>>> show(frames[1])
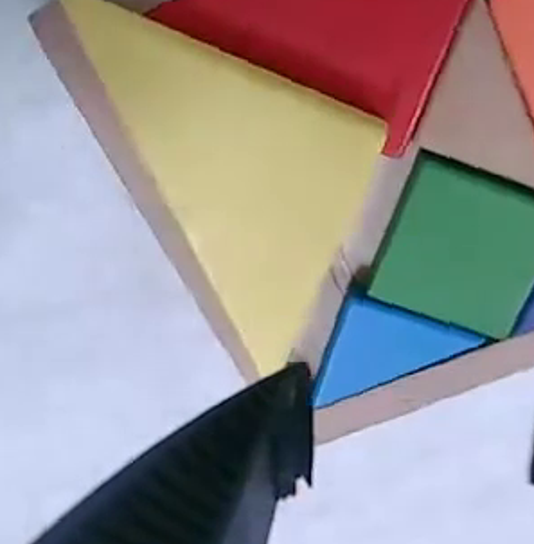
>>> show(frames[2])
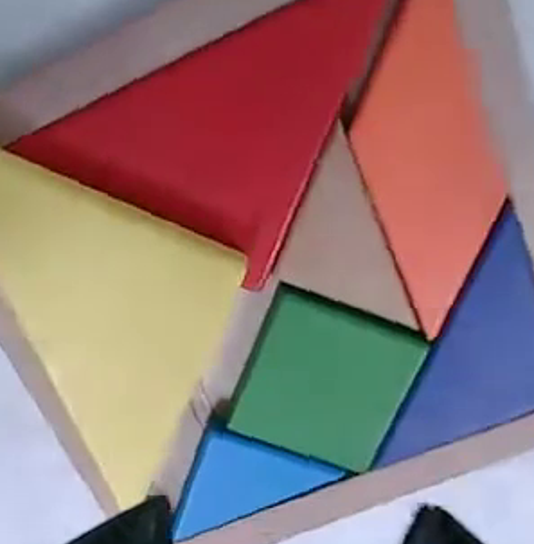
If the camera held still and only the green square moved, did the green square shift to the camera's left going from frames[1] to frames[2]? yes
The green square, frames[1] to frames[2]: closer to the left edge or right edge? left edge
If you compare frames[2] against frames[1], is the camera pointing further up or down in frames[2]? up
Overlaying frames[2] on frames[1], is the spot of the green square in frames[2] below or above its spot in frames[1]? below
